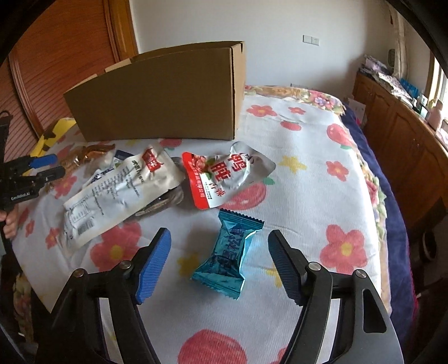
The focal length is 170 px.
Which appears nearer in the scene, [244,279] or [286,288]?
[286,288]

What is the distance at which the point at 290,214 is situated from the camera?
0.480ft

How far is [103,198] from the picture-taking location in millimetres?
143

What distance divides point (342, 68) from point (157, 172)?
2.06 meters

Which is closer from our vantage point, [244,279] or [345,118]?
[244,279]

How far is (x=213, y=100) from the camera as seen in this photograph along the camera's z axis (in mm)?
178

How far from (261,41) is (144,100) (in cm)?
175.7

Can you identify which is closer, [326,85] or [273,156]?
[273,156]

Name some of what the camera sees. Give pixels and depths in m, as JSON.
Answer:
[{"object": "teal candy", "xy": [228, 258], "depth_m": 0.113}, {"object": "flowered bedspread", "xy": [308, 173], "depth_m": 0.177}]

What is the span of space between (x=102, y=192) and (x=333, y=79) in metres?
2.10

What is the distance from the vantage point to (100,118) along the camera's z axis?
0.710 feet

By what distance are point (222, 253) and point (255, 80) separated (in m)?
1.94

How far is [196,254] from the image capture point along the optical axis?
13.0 cm

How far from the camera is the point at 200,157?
0.618 feet

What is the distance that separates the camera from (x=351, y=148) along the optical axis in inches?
8.20

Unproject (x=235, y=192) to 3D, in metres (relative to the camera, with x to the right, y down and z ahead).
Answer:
(0.015, 0.006, 0.165)

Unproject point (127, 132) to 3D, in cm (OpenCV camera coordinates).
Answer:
(-14.5, -8.4, 23.6)

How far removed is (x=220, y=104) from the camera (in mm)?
181
